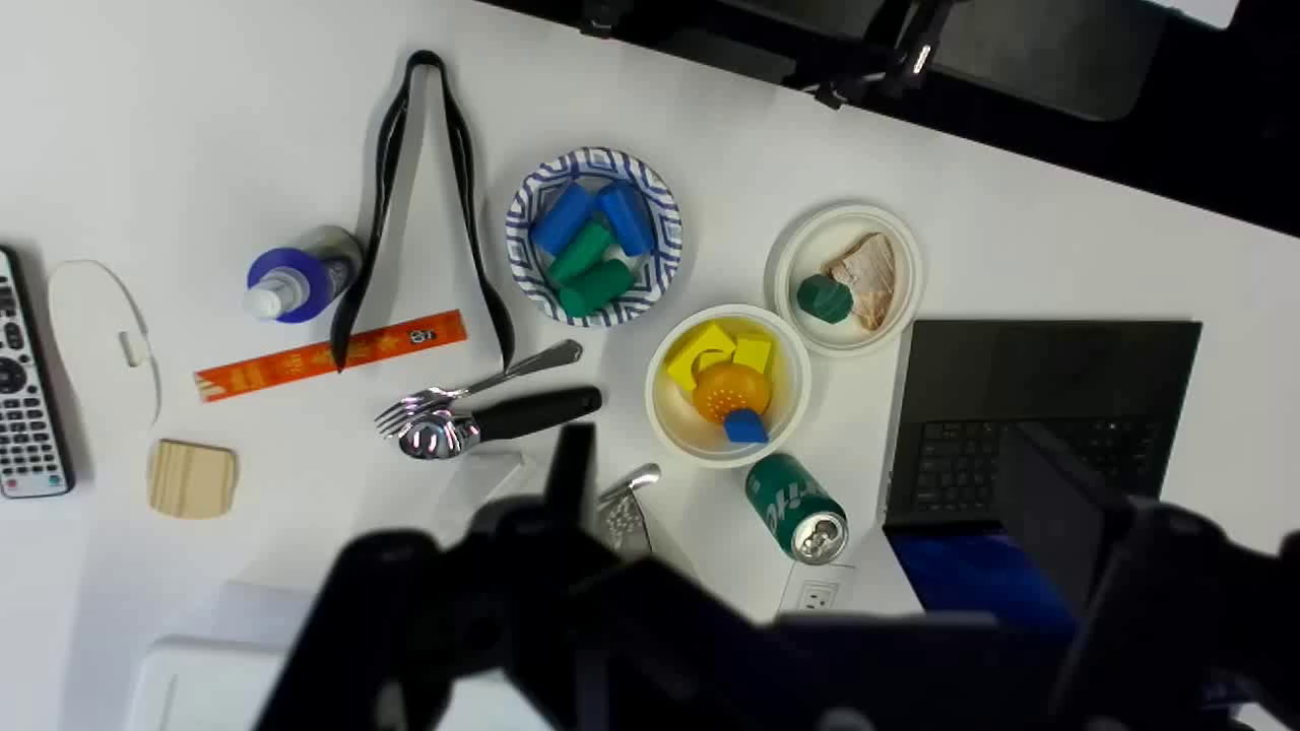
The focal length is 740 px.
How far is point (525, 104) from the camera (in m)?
0.623
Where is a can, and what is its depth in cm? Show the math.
Pixel: (796, 510)
Edge pixels: (771, 533), (821, 486)
Size in pixels = √((821 - 771)² + (533 - 486)²) = 69 px
Physical size ≈ 6.3 cm
Distance from the camera = focal length × physical size / size in pixels = 740 × 6.3 / 69 = 67.6 cm
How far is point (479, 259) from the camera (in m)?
0.639
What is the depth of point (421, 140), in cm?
61.7
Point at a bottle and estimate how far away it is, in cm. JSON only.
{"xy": [313, 272], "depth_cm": 49.8}
